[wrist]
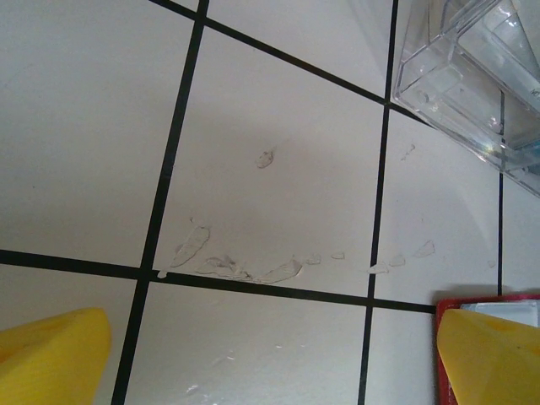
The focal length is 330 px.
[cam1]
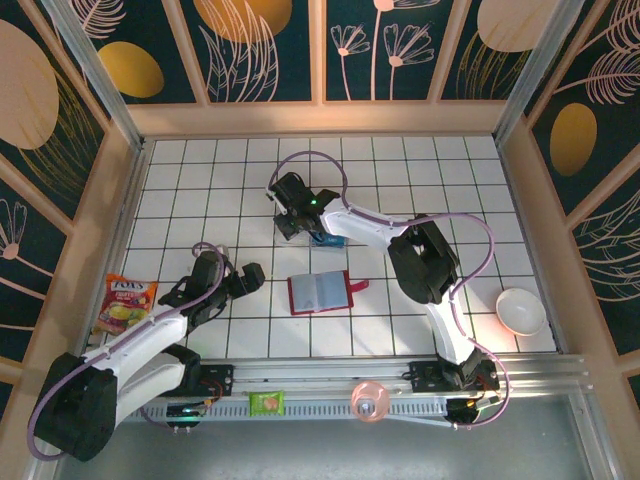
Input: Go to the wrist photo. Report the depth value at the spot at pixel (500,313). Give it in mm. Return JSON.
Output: {"estimate_mm": 188}
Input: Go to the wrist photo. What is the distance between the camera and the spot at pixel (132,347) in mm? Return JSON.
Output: {"estimate_mm": 108}
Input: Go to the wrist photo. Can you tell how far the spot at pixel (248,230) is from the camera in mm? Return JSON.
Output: {"estimate_mm": 130}
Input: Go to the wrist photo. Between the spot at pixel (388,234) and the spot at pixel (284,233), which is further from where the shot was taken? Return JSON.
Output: {"estimate": "spot at pixel (388,234)"}
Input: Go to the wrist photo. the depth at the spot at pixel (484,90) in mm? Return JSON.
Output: {"estimate_mm": 209}
